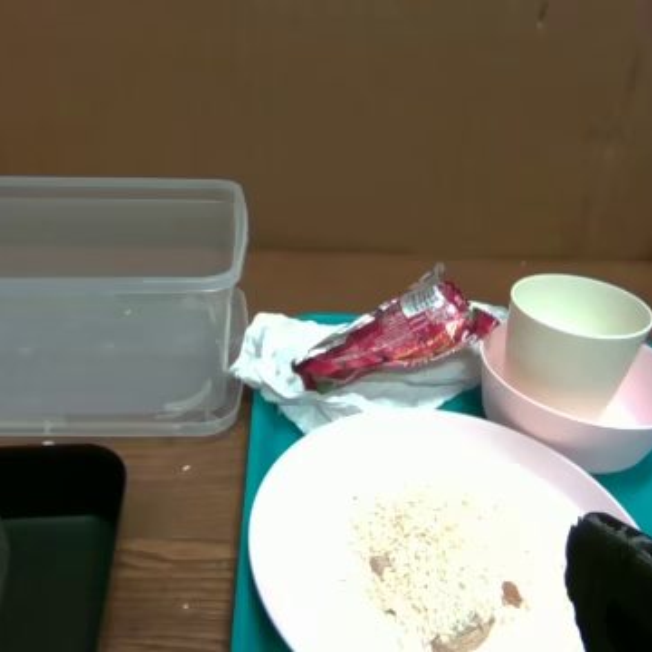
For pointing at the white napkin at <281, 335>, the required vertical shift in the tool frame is down.
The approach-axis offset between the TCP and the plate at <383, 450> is 20.3 cm.
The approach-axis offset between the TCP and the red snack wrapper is 25.3 cm.
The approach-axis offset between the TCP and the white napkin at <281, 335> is 27.7 cm.
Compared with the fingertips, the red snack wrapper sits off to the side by 8.0 cm right.
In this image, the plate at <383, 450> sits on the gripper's right.
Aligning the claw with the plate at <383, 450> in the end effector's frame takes 5.3 cm right and 14.0 cm down.
